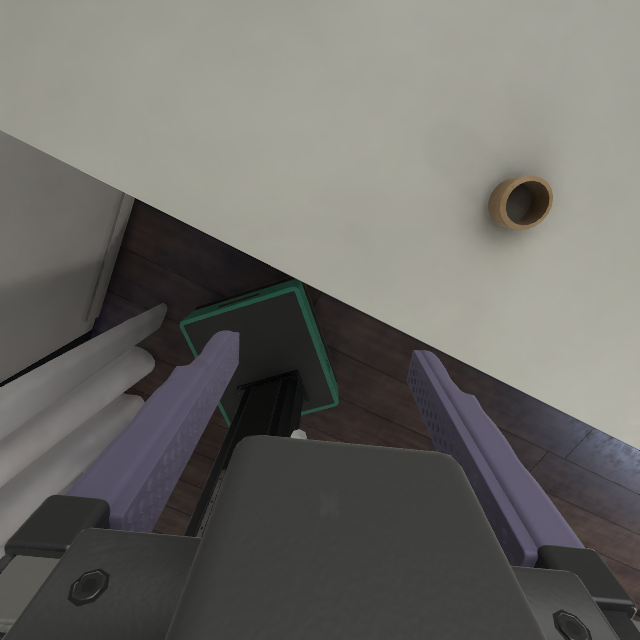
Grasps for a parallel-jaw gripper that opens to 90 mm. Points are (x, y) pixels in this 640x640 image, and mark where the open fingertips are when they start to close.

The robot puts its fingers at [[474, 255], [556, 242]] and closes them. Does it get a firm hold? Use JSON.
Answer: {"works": false, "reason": "misses"}

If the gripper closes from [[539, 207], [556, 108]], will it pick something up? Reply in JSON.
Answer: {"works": false, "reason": "finger_hits_object"}

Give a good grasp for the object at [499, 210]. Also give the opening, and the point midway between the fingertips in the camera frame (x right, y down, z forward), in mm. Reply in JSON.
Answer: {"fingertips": [[505, 240], [523, 164]], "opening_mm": 65, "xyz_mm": [175, -105, 318]}

